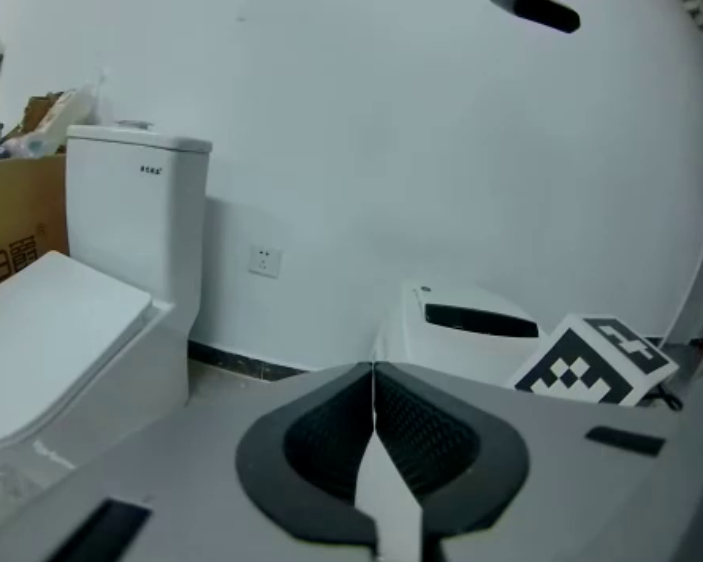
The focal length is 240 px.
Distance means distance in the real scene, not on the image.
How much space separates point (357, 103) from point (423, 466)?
60.7 cm

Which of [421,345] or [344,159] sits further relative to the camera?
[344,159]

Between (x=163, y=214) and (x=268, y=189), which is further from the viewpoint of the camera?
(x=268, y=189)

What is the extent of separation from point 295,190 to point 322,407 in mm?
549

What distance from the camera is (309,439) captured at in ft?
0.233

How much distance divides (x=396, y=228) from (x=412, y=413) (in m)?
0.539

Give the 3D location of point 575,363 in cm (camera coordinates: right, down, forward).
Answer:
(11.9, 4.9, 9.7)

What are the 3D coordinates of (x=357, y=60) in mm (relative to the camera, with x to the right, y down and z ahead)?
(2, -498, 412)

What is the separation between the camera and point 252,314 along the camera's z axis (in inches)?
27.32

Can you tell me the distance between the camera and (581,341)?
97 mm

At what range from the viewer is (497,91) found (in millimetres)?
422

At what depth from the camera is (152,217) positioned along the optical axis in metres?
0.363

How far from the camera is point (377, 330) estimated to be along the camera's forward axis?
0.711 metres

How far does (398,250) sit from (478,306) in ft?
0.801

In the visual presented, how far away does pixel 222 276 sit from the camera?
0.641m

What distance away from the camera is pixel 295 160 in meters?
0.515

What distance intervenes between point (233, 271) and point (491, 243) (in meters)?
0.723

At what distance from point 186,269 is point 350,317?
43.6cm

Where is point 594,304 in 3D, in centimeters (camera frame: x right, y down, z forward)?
(97.5, 13.0, 70.1)

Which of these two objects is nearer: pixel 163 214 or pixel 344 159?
pixel 163 214

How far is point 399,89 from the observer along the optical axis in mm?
439

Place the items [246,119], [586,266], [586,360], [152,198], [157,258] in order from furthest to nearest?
[586,266] > [246,119] > [157,258] > [152,198] > [586,360]

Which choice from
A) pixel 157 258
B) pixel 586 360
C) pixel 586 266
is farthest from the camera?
pixel 586 266
